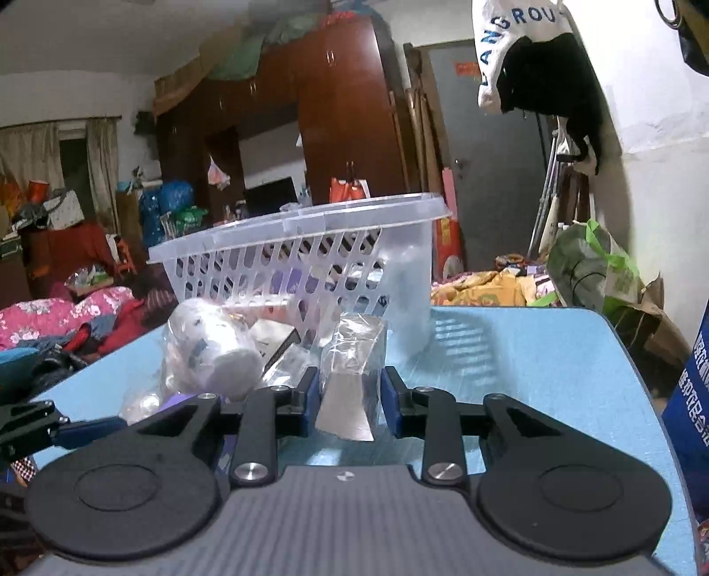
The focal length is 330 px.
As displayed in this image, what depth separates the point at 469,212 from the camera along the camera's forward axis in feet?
7.993

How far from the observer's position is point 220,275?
27.4cm

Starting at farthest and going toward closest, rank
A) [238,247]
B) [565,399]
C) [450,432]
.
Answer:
[238,247], [565,399], [450,432]

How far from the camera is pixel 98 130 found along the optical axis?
262.8 centimetres

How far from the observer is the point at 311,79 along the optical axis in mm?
2216

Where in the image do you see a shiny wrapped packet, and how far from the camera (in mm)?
(352,372), 128 mm

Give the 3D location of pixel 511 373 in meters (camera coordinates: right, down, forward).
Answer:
(0.121, 0.059, 0.226)

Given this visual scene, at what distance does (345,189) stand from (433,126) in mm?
948

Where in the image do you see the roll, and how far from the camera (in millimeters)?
(213, 350), 166 millimeters

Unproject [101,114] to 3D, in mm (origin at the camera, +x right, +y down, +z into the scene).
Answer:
(-2960, -2139, 2597)

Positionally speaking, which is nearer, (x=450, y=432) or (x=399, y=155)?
(x=450, y=432)

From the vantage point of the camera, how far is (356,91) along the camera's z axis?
214.1 centimetres

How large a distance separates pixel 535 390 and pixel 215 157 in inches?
137.80

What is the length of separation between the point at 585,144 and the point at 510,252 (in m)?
1.569

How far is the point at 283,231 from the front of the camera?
232mm

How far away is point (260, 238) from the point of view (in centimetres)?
23.8

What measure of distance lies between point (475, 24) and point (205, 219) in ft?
9.545

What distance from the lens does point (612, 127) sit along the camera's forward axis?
2.466ft

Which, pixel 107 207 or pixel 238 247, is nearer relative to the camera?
pixel 238 247
